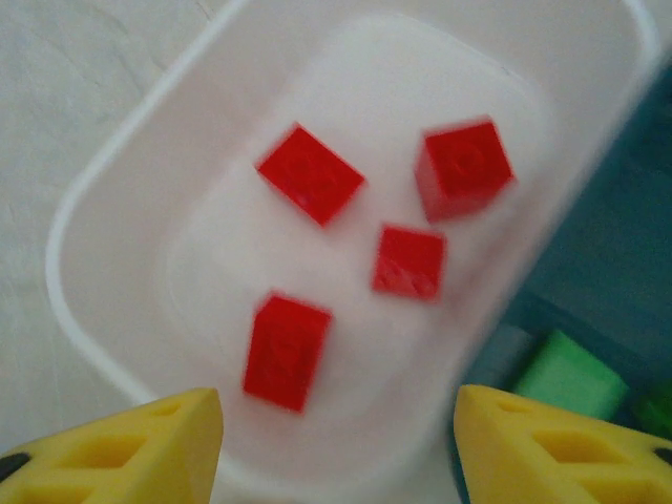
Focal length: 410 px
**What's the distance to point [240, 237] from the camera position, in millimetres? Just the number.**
219

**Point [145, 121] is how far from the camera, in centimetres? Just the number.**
17.0

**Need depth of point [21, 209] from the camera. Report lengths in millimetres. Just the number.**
238

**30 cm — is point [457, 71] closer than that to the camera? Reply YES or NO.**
YES

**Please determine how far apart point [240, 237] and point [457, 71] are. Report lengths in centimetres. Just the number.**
15.0

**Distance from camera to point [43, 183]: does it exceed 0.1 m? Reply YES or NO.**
YES

